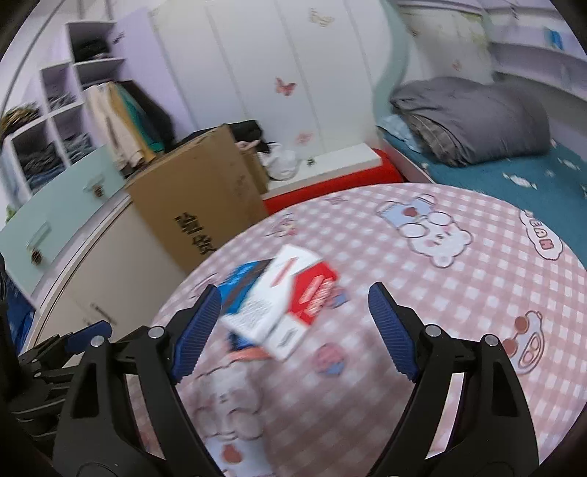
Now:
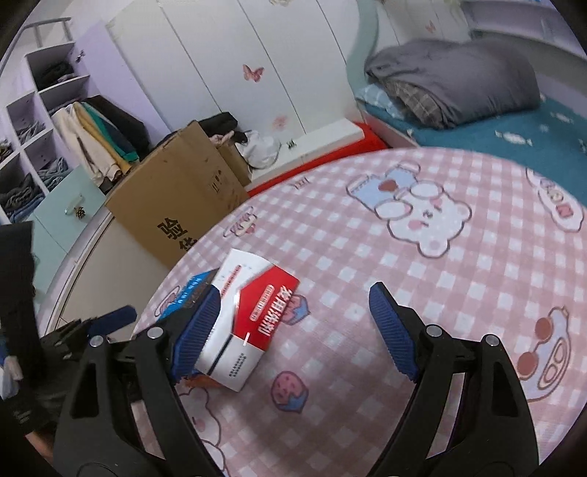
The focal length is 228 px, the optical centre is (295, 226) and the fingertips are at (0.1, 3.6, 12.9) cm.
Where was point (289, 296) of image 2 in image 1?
[331, 286]
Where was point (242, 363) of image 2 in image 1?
[289, 337]
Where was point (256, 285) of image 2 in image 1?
[307, 274]
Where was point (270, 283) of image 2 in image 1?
[319, 274]
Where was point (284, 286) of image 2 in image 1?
[328, 278]
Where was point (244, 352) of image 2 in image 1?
[291, 328]
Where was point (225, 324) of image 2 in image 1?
[278, 305]
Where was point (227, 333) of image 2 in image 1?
[279, 312]
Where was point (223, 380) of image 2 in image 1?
[271, 351]
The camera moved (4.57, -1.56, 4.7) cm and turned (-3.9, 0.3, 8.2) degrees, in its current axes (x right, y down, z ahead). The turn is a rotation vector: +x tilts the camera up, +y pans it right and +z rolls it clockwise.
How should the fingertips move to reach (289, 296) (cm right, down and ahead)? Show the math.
Match in image 1: (331, 286)
Lens distortion: small
Without the rotation = (331, 286) rotated by (3.9, -0.3, -8.2) degrees = (336, 264)
Shift in x = 336 - 289 = 47 px
Pixels from centre = 336 - 295 = 41 px
Depth = (focal length × move right - pixels from centre × move ahead) / shift = (228 × 4.57 - 41 × 4.7) / 47 = (1041.96 - 192.7) / 47 = 849.26 / 47 = 18.1 cm
Right of the camera ≈ -0.5 cm
Down from the camera ≈ 5.8 cm
Offset = (right, down, depth) - fingertips = (-0.5, 5.8, 18.1) - (0.1, 3.6, 12.9) = (-0.6, 2.2, 5.2) cm
Would the fingertips close on that exact spot? no
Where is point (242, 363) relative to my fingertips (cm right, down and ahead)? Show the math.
Match in image 1: (289, 337)
Lens distortion: too large to triangulate
Estimated depth ≈ 13.9 cm
Right of the camera ≈ -3.8 cm
Down from the camera ≈ 10.0 cm
Offset = (right, down, depth) - fingertips = (-3.8, 10.0, 13.9) - (0.1, 3.6, 12.9) = (-3.9, 6.4, 1.0) cm
Would the fingertips close on that exact spot? no
